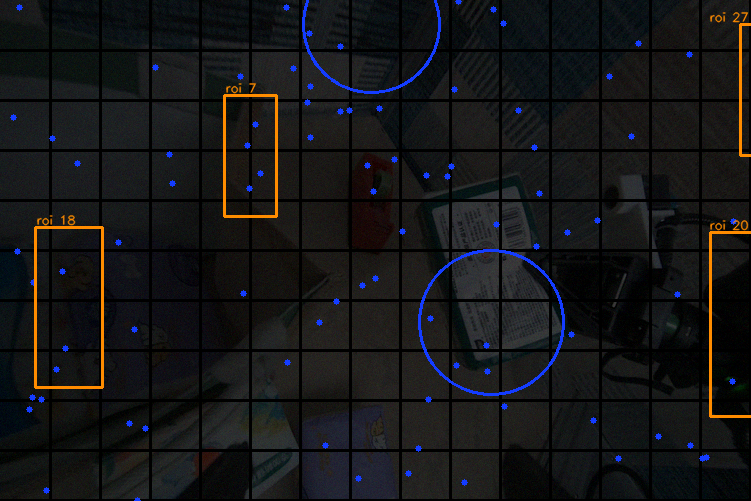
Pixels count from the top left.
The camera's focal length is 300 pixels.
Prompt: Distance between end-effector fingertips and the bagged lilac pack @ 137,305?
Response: Around 24.6 cm, I'd say.

